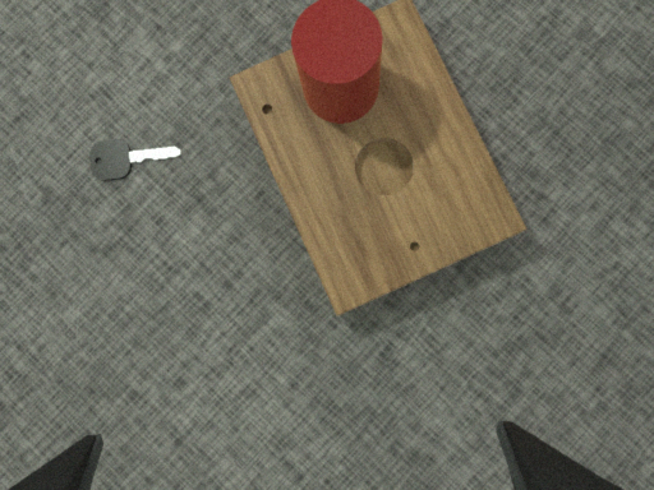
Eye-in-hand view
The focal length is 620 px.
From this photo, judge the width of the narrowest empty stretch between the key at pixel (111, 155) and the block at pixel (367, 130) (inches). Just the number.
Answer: 1.7
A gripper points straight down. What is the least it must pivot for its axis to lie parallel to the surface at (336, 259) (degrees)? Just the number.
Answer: 90
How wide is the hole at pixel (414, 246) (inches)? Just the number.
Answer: 0.2
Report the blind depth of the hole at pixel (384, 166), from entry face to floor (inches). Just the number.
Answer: 0.3
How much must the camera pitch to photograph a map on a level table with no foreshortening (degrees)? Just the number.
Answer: 7
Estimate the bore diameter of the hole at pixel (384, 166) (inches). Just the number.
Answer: 1.2
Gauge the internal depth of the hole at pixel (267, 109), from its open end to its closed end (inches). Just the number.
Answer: 0.2
